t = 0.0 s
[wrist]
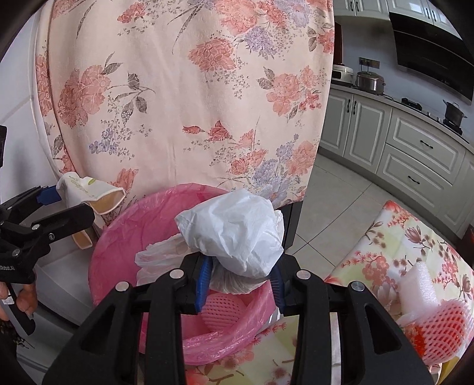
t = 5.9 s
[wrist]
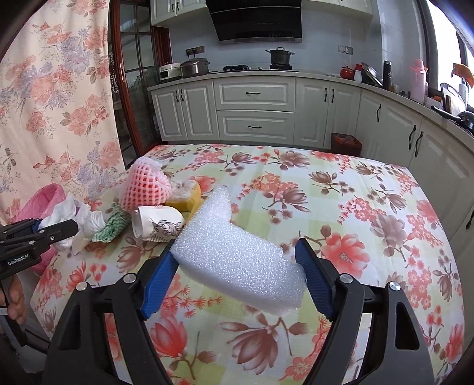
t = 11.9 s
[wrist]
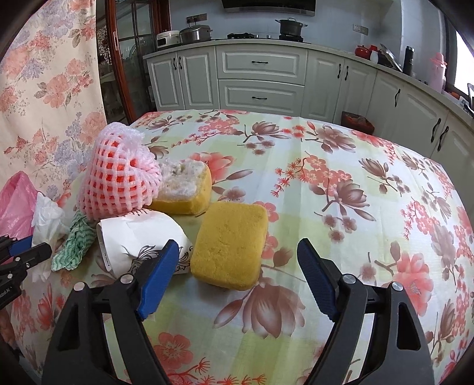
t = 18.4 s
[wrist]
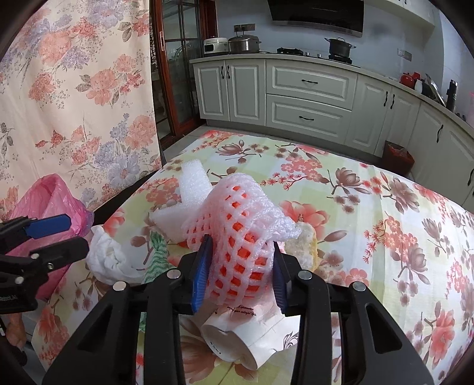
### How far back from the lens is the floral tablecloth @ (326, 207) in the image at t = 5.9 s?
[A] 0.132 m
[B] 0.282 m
[B]

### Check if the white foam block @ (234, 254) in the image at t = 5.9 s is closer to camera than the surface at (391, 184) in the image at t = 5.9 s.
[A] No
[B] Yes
[B]

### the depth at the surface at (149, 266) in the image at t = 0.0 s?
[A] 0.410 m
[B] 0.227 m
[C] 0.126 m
[C]

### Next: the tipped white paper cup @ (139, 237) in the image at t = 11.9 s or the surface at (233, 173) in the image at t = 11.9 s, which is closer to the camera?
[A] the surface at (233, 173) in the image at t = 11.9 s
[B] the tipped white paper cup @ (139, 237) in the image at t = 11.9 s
[B]

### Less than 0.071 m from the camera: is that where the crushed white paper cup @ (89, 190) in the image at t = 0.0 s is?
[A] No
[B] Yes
[A]

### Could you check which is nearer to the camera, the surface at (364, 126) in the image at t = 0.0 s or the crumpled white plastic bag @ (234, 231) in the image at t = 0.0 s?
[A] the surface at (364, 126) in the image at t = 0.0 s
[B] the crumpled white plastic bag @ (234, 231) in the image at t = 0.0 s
[B]

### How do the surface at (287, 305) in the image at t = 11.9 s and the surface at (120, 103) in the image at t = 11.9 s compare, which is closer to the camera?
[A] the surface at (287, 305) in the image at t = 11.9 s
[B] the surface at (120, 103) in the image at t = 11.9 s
[A]

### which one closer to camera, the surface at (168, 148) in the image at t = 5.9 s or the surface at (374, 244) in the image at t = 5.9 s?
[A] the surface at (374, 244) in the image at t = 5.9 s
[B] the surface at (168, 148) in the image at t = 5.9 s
[A]

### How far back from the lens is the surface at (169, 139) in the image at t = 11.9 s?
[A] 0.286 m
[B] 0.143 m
[A]

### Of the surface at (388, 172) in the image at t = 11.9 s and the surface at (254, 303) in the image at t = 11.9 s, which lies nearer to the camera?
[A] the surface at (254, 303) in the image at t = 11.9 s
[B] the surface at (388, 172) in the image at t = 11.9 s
[A]

